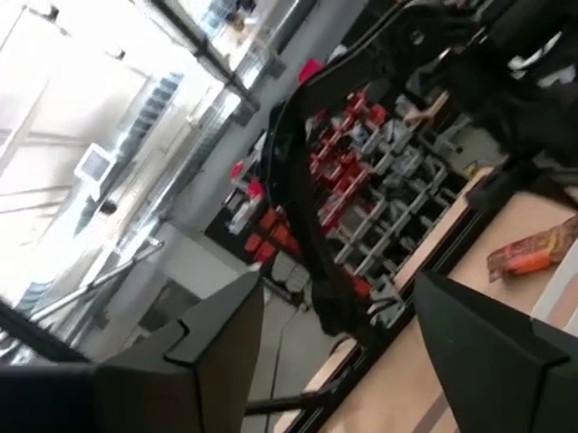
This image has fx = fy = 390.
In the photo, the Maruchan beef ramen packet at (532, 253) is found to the right of the gripper.
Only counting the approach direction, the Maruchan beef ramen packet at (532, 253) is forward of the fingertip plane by 328mm.
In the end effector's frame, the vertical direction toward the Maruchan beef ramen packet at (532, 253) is down.
